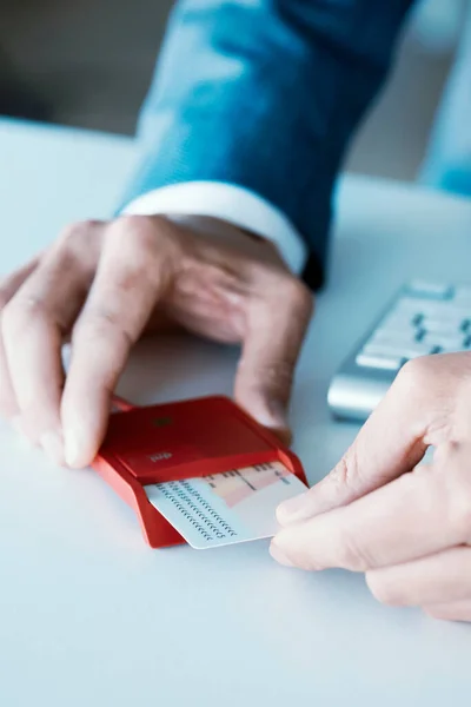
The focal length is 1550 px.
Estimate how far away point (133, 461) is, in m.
0.552
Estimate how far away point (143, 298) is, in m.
0.636
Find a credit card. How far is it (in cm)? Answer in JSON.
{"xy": [226, 504], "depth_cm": 52.5}
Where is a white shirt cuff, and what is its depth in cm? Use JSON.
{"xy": [229, 212], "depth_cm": 73.5}
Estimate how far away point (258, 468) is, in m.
0.552
